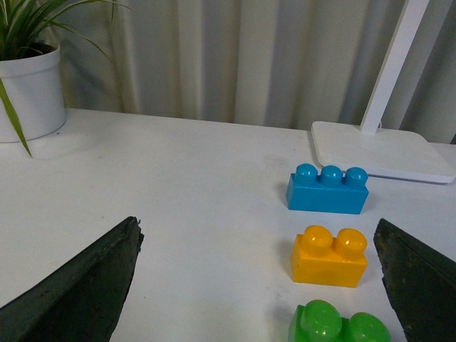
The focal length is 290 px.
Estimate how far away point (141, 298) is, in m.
0.266
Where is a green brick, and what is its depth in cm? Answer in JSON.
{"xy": [341, 324], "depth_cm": 20.3}
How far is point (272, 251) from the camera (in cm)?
32.0
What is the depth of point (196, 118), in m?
0.661
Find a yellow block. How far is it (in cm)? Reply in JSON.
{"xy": [329, 257], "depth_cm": 26.7}
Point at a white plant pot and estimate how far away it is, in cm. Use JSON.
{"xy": [28, 93], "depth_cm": 44.9}
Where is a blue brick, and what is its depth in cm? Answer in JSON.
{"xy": [328, 188], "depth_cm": 36.0}
